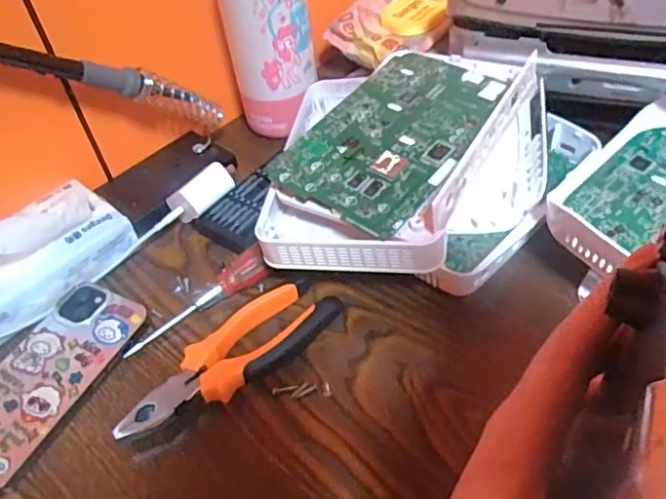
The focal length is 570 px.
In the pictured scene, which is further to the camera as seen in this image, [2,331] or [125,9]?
[125,9]

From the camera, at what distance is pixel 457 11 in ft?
1.61

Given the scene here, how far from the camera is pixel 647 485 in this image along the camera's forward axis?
101mm

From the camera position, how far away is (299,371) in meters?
0.36

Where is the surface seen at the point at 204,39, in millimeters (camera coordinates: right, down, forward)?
(-110, -179, 484)

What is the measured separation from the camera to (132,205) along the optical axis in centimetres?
47.2

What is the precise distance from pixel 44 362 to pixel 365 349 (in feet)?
0.70

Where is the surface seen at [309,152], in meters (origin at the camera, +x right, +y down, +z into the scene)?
(-0.016, -0.067, 0.393)

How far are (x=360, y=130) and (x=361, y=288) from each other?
0.366ft

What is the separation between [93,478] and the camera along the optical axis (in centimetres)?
33.0

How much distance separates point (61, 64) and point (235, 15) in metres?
0.14

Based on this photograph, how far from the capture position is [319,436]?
334mm

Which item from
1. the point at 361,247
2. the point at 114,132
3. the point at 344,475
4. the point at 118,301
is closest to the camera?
the point at 344,475

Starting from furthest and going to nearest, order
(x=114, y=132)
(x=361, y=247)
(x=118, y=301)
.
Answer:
1. (x=114, y=132)
2. (x=118, y=301)
3. (x=361, y=247)

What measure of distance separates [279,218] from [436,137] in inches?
4.74

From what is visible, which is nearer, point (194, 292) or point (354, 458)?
point (354, 458)

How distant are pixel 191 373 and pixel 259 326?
5.6 centimetres

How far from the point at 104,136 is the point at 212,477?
0.29m

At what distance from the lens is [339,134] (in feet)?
1.31

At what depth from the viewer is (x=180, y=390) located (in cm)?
34.4

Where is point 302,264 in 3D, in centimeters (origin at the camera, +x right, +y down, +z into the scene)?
(-2.0, 1.0, 37.2)

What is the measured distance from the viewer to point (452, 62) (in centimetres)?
43.6
